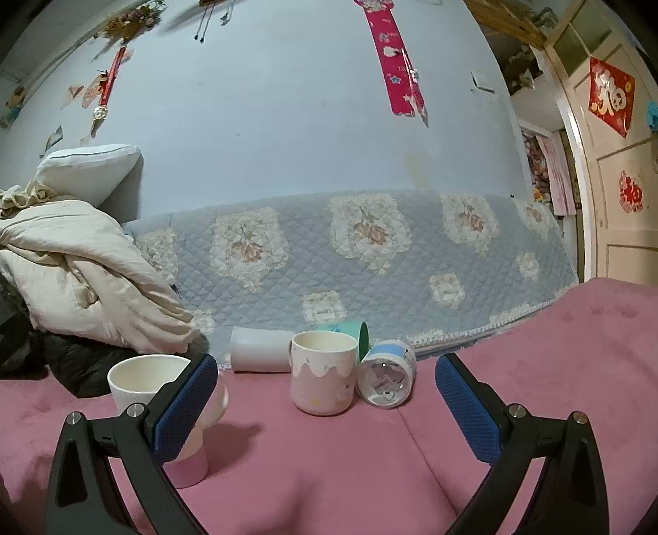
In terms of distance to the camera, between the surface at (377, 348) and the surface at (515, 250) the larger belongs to the surface at (515, 250).
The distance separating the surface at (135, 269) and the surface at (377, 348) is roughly 42.5 centimetres.
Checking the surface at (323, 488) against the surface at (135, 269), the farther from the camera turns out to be the surface at (135, 269).
